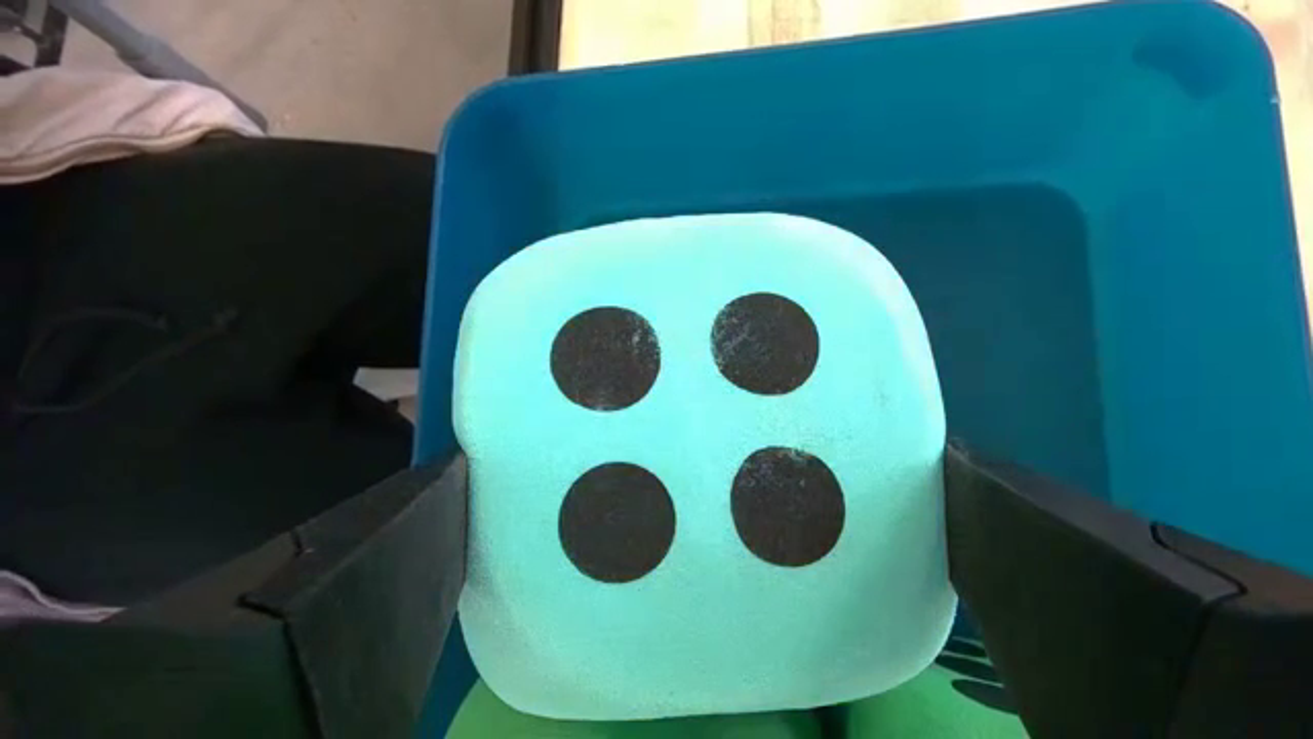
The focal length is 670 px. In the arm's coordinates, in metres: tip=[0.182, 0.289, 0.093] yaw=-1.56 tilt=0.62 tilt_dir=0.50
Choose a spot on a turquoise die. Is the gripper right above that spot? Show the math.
Turquoise die: at (700, 403)
Going straight down, the gripper lands at: (716, 479)
Offset right in the picture ≈ 0.000 m
Offset up in the picture ≈ 0.011 m
Picture right, in the arm's axes = (cos(yaw), sin(yaw)) = (cos(-1.56), sin(-1.56)) = (0.011, -1.000)
Picture up, in the arm's axes = (-sin(yaw), cos(yaw)) = (1.000, 0.011)
Move = offset right * picture right + offset up * picture up = 0.000 * (0.011, -1.000) + 0.011 * (1.000, 0.011) = (0.011, 0.000) m
Target = tip + move = (0.182, 0.289) + (0.011, 0.000) = (0.193, 0.289) m
Distance to move = sqrt(0.011^2 + 0.000^2) = 0.011 m
Lined up (within 0.02 m)? 0.011 < 0.02, so yes
